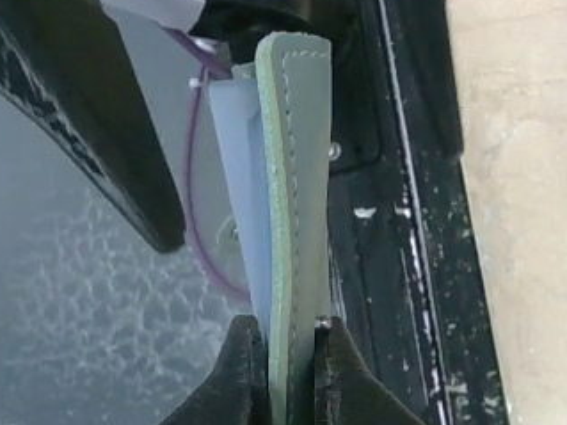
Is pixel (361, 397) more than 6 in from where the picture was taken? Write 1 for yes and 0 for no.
0
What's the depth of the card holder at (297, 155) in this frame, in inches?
4.3
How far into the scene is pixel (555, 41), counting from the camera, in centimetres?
43.6
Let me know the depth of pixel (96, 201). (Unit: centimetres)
61.8
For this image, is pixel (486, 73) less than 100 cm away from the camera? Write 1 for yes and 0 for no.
1
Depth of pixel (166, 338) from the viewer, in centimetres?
55.8
